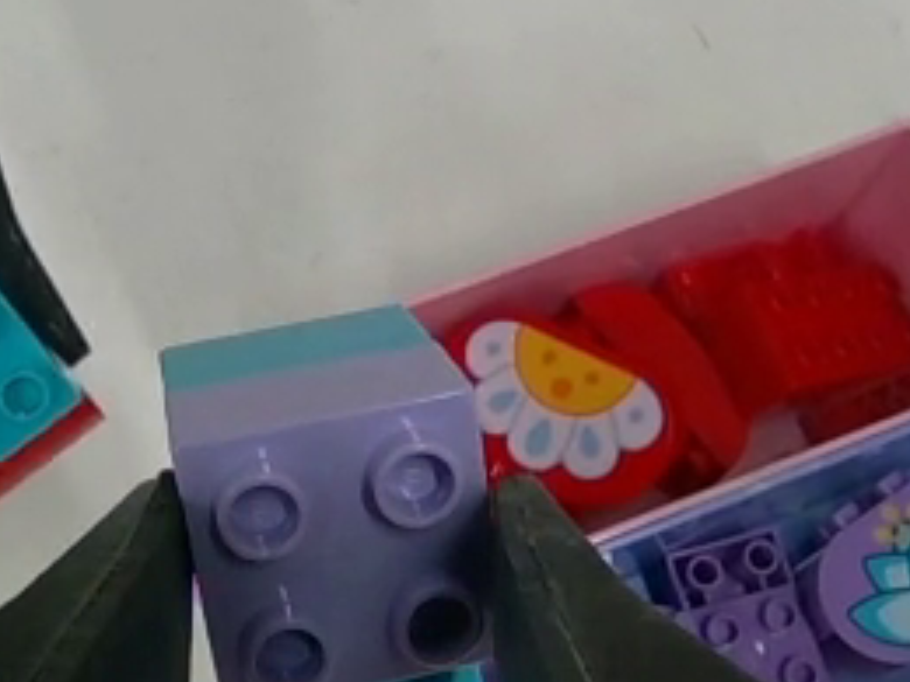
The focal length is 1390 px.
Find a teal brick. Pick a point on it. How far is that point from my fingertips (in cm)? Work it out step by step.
Where the fingertips would meet: pixel (346, 510), depth ≈ 14.9 cm
Teal brick: pixel (323, 341), depth ≈ 16.3 cm
Ahead = object depth - fingertip depth = 16.3 - 14.9 = 1.4 cm
Right of the fingertips ≈ -0.3 cm
Down from the fingertips ≈ -1.8 cm
Straight-line distance = √(ahead² + right² + down²) = √(1.4² + (-0.3)² + (-1.8)²) = 2.3 cm
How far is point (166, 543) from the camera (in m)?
0.125
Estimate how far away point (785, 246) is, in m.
0.406
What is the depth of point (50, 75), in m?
0.448
